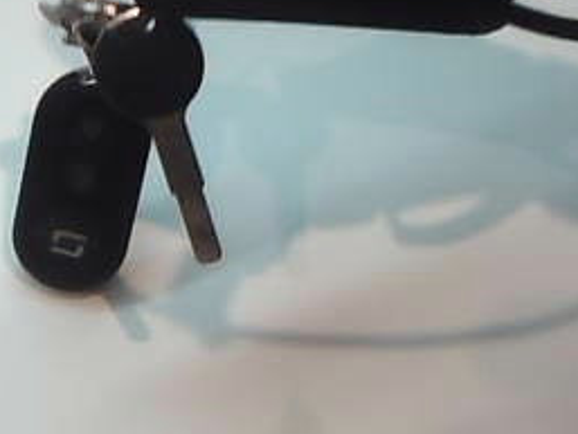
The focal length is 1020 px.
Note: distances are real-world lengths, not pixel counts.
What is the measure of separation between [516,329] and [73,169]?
0.15m

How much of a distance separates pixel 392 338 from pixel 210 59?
12.1 centimetres

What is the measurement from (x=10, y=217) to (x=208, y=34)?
105mm

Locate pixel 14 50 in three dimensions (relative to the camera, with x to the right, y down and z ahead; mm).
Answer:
(-98, -59, 355)

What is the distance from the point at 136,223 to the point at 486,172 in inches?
5.06

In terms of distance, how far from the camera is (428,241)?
0.35 metres

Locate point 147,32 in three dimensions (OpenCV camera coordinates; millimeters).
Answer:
(-35, -45, 247)

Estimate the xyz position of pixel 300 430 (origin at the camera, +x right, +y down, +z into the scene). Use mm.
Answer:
(3, 63, 310)

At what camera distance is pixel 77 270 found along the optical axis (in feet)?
0.98

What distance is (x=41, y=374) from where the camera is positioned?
30.1 cm

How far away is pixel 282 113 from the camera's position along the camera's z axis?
1.200 ft

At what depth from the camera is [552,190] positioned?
1.227 feet

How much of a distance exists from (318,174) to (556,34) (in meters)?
0.12

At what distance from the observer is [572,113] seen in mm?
394

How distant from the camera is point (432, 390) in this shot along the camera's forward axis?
0.33m

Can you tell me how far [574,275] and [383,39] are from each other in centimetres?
11.2

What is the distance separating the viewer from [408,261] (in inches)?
13.63

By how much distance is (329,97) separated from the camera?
0.37m
